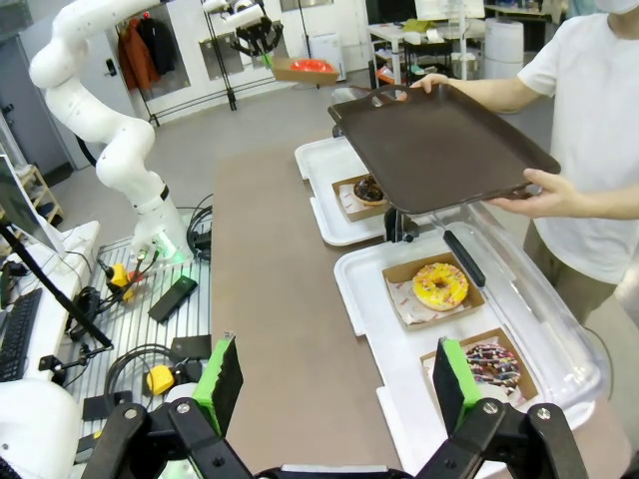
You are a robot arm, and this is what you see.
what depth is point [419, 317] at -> about 57.8 cm
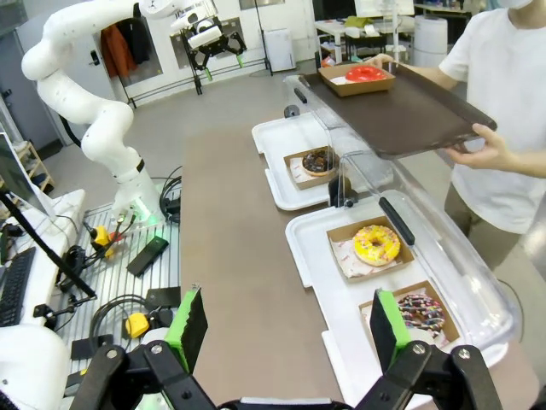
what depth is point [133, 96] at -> about 384.0 cm
